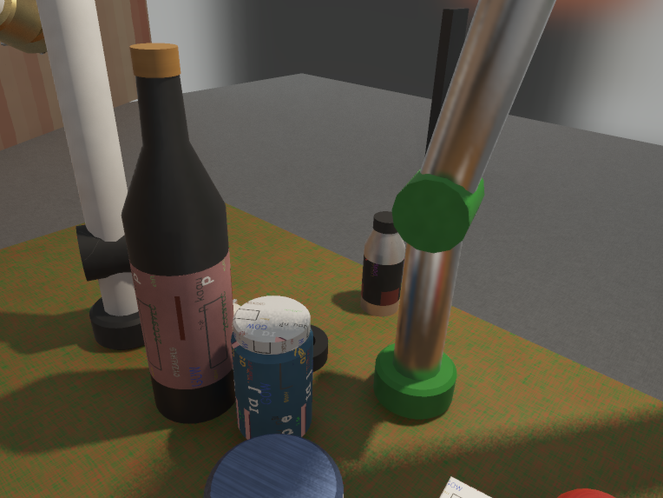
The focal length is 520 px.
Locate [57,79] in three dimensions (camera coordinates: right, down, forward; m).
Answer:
(-0.221, -0.136, 0.416)

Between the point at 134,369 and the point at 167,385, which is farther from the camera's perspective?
the point at 134,369

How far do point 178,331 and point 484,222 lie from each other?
2579 millimetres

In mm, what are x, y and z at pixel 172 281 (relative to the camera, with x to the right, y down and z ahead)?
(-116, 24, 375)

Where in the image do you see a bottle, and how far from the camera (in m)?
(178, 251), 0.365 m

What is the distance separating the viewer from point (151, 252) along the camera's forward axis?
365 mm

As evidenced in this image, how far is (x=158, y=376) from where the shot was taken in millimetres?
428

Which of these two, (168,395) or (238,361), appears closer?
(238,361)

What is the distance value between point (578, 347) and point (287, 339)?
1790mm

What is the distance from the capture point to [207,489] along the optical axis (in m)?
0.269

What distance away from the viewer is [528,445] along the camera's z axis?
43.7cm

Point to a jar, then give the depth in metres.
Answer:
(272, 367), 0.379 metres

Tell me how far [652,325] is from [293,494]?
215.9 cm

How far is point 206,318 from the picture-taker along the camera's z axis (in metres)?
0.401

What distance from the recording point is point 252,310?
40.1 centimetres

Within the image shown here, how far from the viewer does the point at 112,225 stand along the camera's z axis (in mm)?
474

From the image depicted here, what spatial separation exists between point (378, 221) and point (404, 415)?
200mm

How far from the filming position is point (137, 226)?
0.359 m

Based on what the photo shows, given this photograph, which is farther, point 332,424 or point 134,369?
point 134,369
